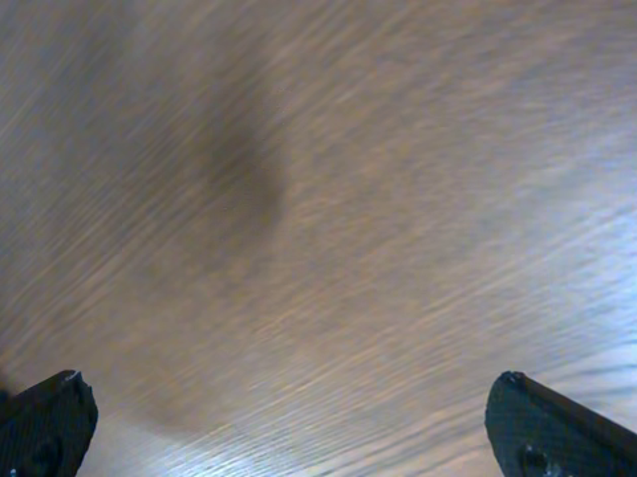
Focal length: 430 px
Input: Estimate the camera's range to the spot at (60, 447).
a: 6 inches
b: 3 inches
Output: b
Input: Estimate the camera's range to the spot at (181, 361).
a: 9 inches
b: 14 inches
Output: a
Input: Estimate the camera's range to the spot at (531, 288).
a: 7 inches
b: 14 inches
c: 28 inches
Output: a
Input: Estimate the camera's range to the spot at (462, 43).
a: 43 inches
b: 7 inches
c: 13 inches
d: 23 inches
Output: b
